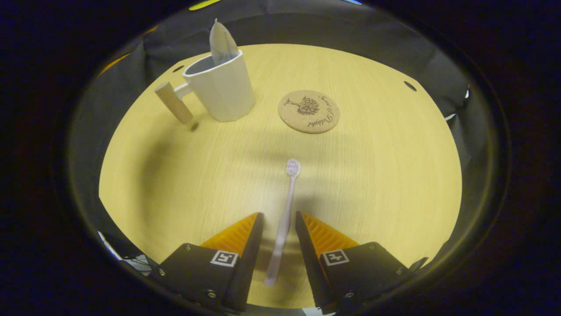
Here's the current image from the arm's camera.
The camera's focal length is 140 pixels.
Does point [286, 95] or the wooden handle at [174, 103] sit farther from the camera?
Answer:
Point [286, 95] is further.
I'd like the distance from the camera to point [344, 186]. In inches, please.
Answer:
6 in from the camera.
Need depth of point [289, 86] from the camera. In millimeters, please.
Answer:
The camera is 219 mm from point [289, 86].
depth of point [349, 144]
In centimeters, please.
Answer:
Roughly 17 cm.
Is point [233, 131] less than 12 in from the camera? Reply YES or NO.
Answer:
YES.
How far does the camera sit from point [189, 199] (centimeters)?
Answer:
The camera is 16 cm from point [189, 199].
